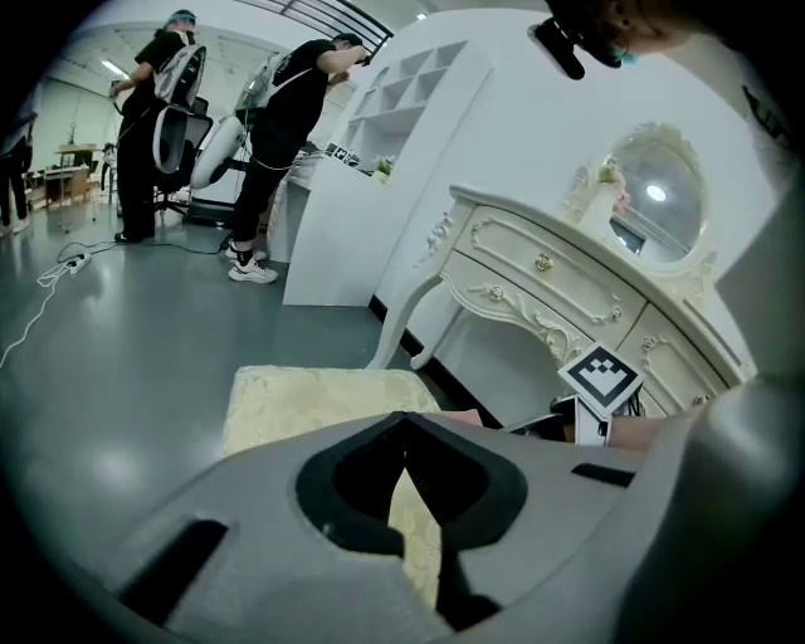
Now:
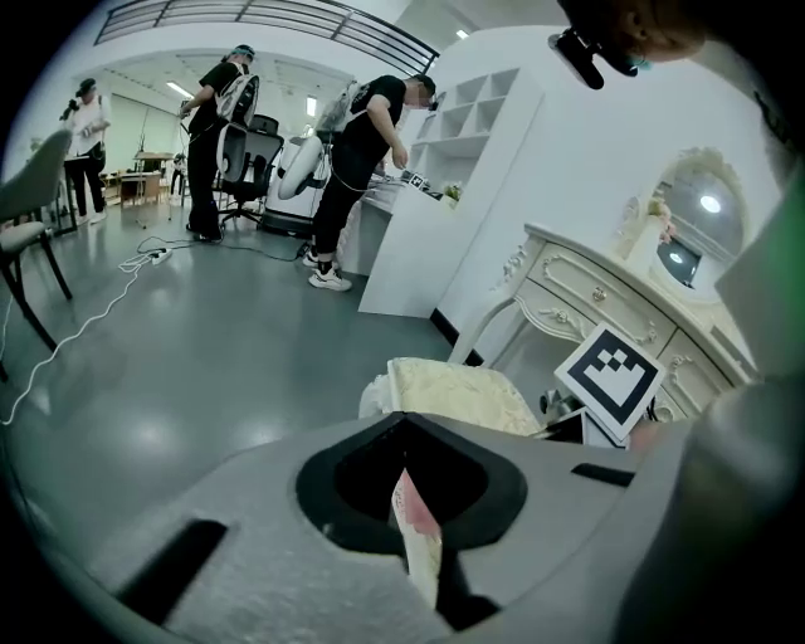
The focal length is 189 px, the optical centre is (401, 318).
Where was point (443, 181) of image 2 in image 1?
[376, 156]
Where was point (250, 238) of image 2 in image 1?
[177, 232]
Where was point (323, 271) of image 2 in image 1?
[243, 261]
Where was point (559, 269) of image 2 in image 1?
[492, 236]
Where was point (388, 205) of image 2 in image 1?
[306, 181]
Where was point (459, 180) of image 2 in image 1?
[393, 154]
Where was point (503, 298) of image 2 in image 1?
[428, 276]
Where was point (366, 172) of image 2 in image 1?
[291, 149]
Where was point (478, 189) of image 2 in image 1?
[412, 161]
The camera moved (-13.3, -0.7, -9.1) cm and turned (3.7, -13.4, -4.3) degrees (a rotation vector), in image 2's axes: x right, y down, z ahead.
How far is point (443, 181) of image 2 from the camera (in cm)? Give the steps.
In image 1: (376, 156)
Lens distortion: too large to triangulate
Estimated depth ~ 143.1 cm
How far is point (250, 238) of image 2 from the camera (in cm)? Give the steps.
In image 1: (177, 232)
Lens distortion: too large to triangulate
Estimated depth ~ 143.8 cm
